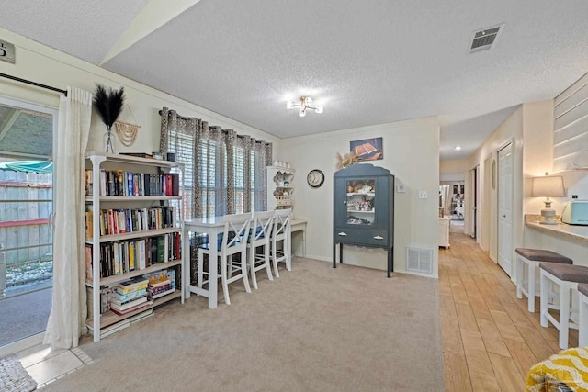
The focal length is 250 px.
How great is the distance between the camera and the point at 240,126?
396cm

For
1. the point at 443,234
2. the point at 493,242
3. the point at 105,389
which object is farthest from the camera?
the point at 443,234

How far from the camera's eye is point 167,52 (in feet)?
6.68

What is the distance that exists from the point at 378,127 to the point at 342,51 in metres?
2.26

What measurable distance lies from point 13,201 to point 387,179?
156 inches

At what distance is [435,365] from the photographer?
1.73 meters

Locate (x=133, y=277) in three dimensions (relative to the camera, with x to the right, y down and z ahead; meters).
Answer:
(-1.60, 0.82, 2.45)

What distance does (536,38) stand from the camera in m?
1.79

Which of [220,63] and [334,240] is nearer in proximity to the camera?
[220,63]

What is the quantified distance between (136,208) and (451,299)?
3628 millimetres

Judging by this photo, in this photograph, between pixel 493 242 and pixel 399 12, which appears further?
pixel 493 242

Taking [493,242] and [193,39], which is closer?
[193,39]

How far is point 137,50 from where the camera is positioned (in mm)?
2004

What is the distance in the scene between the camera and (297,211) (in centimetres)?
488

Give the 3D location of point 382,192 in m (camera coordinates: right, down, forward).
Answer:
(1.32, -0.05, 3.67)

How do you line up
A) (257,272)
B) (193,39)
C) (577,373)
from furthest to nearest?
(257,272)
(193,39)
(577,373)

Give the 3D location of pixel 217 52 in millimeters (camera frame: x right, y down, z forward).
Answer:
(-636, -1188, 2033)

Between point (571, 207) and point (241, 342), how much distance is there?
12.0ft

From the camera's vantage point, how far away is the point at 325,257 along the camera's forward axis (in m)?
4.50

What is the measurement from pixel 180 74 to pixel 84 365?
98.9 inches

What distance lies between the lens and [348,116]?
3625mm

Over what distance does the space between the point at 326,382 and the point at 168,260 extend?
1.92m

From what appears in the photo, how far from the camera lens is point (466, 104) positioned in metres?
3.12
